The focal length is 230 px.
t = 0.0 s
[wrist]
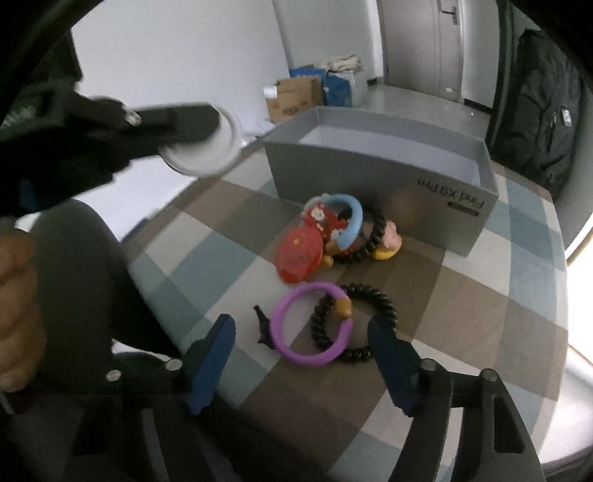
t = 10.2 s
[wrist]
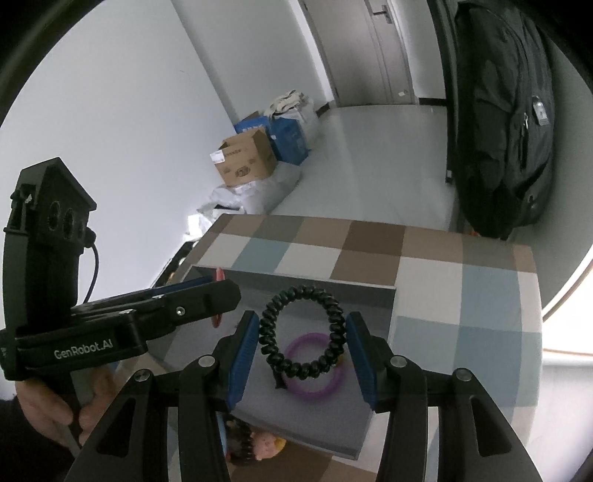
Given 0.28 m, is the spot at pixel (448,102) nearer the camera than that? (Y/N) N
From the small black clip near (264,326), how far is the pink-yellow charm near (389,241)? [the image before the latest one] I get 0.097 m.
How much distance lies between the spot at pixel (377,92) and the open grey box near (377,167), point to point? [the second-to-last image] Somewhere around 2.207 m.
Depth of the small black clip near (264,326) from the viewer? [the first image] It's about 0.129 m away.
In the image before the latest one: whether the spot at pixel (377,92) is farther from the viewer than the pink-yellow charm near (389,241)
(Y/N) Y
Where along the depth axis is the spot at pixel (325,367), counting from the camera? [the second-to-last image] Estimated at 0.121 m.
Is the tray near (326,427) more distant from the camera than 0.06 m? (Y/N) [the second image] Y
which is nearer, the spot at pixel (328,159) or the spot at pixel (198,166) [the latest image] Pretty sure it's the spot at pixel (198,166).
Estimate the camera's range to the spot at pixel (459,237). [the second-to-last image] Roughly 0.138 m from the viewpoint.
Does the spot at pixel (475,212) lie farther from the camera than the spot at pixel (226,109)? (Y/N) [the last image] N
